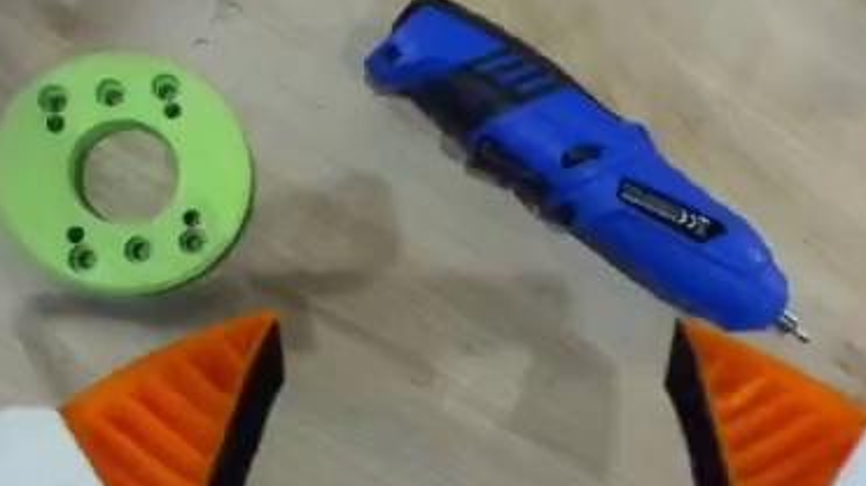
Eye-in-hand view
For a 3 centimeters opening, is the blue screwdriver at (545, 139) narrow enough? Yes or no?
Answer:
no
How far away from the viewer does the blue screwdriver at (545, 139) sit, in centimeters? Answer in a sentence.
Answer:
The camera is 33 centimeters from the blue screwdriver at (545, 139).
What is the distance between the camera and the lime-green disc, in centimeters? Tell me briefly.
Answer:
Looks like 31 centimeters.
